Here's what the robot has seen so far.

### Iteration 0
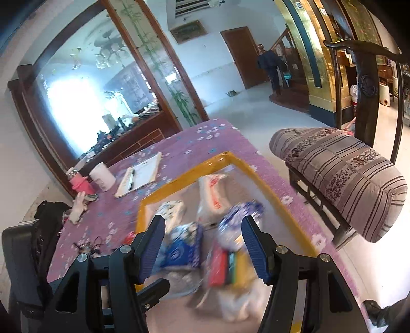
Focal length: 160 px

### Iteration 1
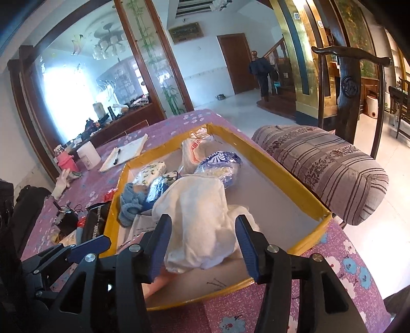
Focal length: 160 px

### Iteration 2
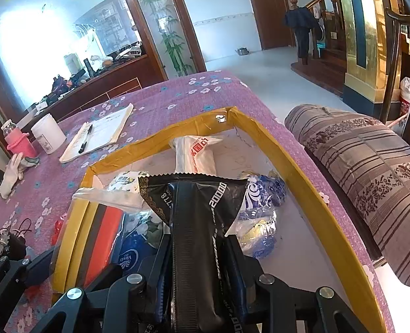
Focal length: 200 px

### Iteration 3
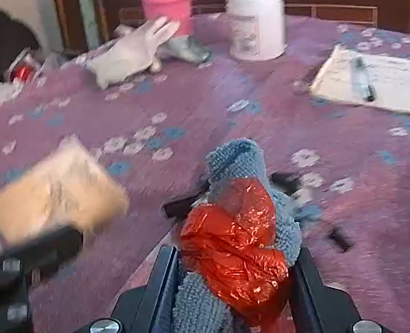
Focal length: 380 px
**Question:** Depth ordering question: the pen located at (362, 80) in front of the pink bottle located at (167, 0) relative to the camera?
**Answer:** Yes

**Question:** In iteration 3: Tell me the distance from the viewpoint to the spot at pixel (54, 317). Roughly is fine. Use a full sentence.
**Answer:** In camera coordinates, the spot at pixel (54, 317) has a depth of 8 inches.

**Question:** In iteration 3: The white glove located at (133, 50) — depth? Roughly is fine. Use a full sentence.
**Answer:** As far as I can tell, the white glove located at (133, 50) is 21 inches from the camera.

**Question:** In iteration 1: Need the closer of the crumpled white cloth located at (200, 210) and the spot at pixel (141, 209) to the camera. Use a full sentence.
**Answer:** In the comparison between the crumpled white cloth located at (200, 210) and the spot at pixel (141, 209), the closer to the camera is the crumpled white cloth located at (200, 210).

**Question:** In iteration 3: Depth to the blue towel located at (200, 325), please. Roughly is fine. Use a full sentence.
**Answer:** Along the camera's viewing axis, the blue towel located at (200, 325) is 4 inches out.

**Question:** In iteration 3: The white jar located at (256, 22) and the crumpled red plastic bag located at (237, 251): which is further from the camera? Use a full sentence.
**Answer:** Of the white jar located at (256, 22) and the crumpled red plastic bag located at (237, 251), the more remote from the camera is the white jar.

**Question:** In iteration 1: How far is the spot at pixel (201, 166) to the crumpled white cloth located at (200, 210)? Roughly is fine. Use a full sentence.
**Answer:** The spot at pixel (201, 166) and the crumpled white cloth located at (200, 210) are 4 inches apart.

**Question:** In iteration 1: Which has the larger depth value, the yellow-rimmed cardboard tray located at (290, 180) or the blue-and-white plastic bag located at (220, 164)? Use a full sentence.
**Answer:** Of the yellow-rimmed cardboard tray located at (290, 180) and the blue-and-white plastic bag located at (220, 164), the more remote from the camera is the blue-and-white plastic bag.

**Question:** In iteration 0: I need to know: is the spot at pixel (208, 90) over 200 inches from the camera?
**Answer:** No

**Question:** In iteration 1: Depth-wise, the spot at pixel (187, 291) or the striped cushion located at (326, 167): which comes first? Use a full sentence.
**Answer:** Between the spot at pixel (187, 291) and the striped cushion located at (326, 167), the lens is nearest to the spot at pixel (187, 291).

